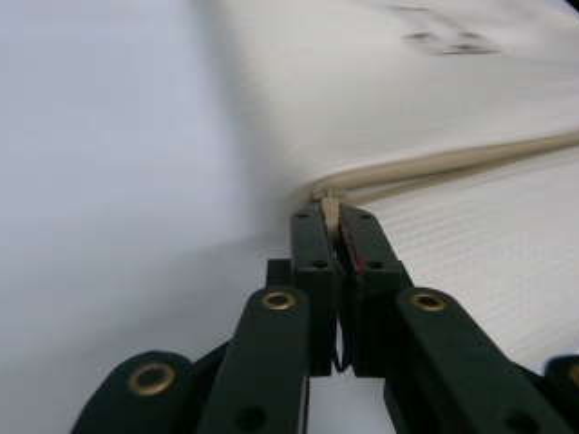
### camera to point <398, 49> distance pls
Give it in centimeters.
23.5 centimeters from the camera.

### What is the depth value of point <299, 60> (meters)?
About 0.202 meters from the camera.

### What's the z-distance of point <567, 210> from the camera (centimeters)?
Point <567, 210> sits about 19.4 centimeters away.

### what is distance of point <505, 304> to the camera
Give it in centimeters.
I'd say 15.1 centimeters.

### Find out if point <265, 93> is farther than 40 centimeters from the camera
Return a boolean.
false

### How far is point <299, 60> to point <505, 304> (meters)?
About 0.148 meters apart.

